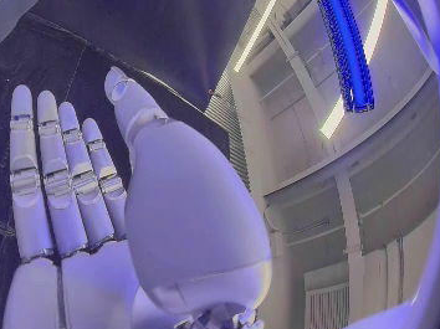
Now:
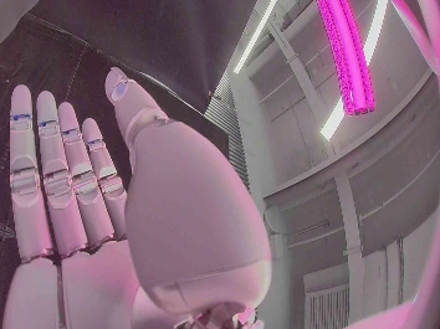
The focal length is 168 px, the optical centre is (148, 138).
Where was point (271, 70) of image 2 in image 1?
[271, 68]
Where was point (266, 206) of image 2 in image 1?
[266, 204]
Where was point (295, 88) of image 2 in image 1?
[295, 86]
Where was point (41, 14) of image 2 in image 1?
[41, 12]
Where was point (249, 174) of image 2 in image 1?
[249, 172]
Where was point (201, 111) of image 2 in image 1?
[202, 109]
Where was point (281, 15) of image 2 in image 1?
[281, 13]
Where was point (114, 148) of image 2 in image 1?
[114, 148]
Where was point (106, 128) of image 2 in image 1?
[106, 128]
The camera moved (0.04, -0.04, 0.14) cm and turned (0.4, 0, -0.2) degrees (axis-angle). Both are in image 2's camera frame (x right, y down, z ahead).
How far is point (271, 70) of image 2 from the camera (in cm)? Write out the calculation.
Same point in image 1: (271, 68)
Lens distortion: too large to triangulate
Depth by eye ≈ 237.7 cm
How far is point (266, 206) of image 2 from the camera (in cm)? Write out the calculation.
Same point in image 1: (266, 204)
Lens distortion: too large to triangulate
Depth by eye ≈ 144.9 cm
